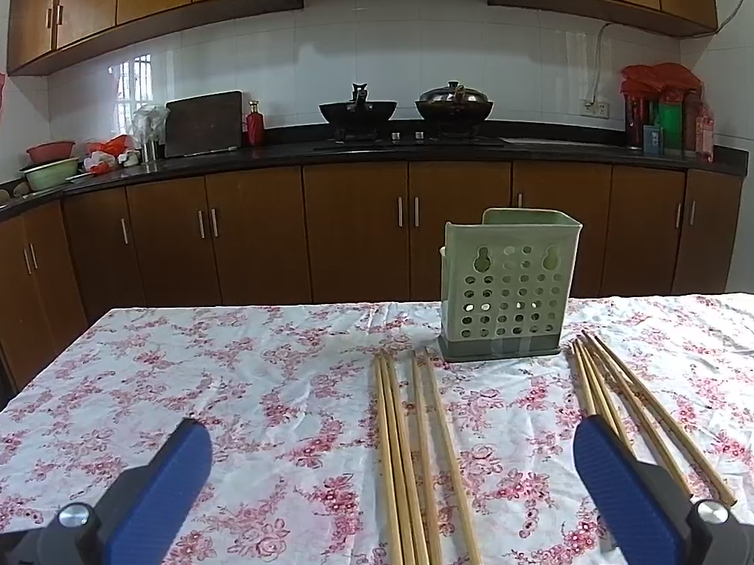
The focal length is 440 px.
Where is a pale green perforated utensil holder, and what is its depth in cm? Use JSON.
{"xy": [506, 269], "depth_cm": 40.2}
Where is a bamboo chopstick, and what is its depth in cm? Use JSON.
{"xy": [447, 433], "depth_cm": 32.9}
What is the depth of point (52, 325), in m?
1.444
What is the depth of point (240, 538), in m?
0.236
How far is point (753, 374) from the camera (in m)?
0.371
